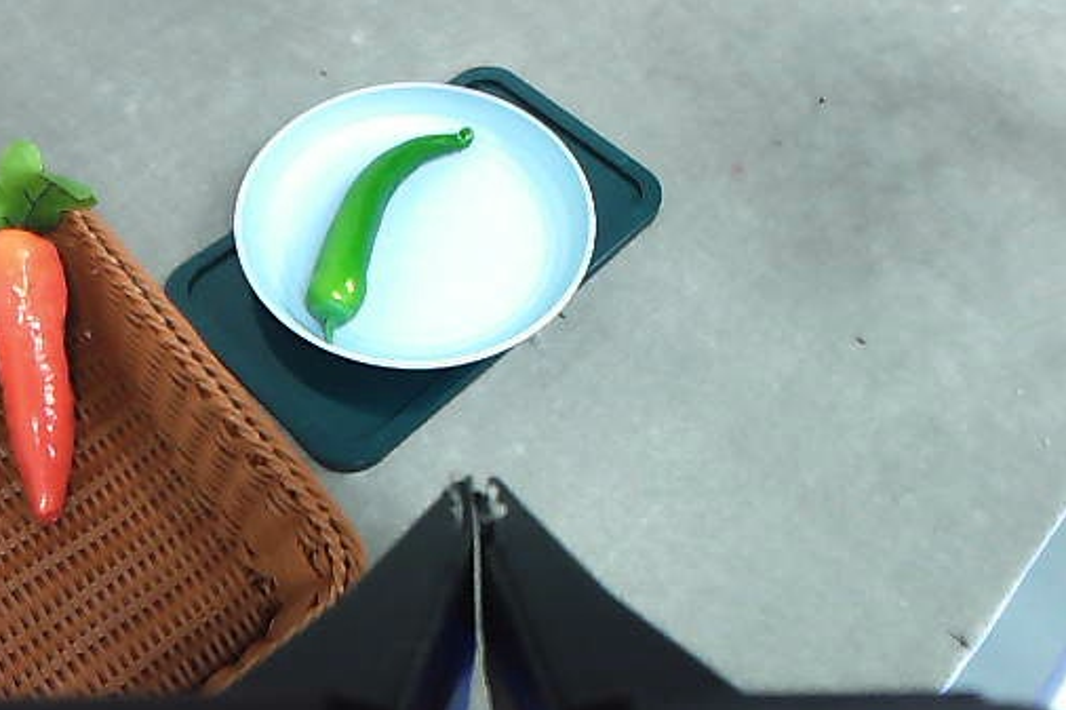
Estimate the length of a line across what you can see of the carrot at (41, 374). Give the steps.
True size: about 17.7 cm
Opposite edges: (24, 141), (53, 521)
Apparent size = sqrt((53 - 24)^2 + (521 - 141)^2) = 381 px
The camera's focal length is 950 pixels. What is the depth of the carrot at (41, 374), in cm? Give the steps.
Distance = focal length * true size / apparent size = 950 * 17.7 / 381 = 44.1 cm
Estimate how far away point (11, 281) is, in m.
0.451
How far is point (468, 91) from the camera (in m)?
0.592
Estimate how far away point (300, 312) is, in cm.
51.7
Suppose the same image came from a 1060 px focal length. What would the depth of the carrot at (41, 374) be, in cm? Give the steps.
Distance = focal length * true size / apparent size = 1060 * 17.7 / 381 = 49.2 cm
